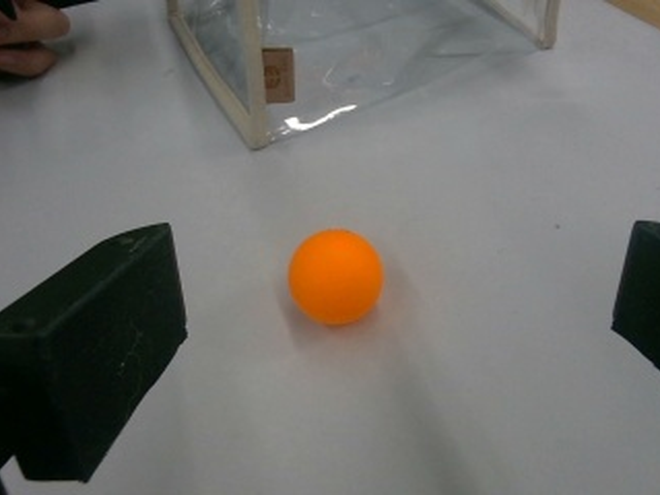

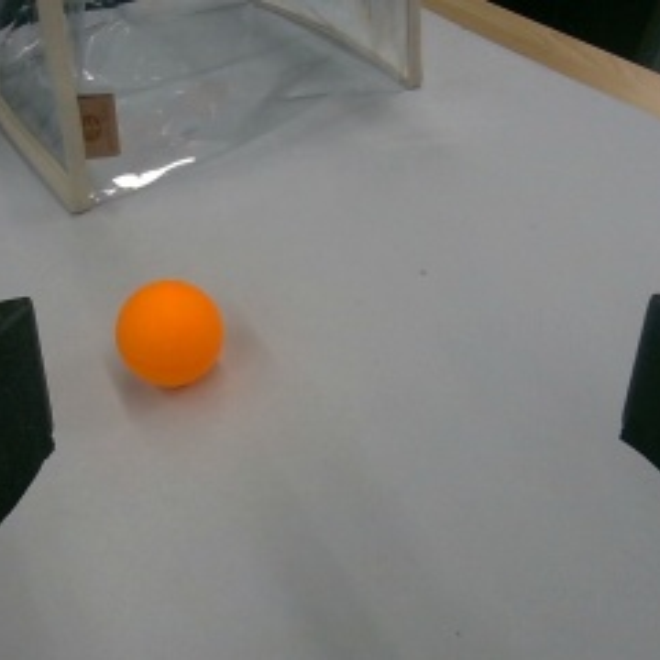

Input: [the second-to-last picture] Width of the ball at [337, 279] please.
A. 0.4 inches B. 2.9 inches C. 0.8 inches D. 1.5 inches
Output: D.
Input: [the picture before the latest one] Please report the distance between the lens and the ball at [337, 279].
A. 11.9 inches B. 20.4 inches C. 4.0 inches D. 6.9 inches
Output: D.
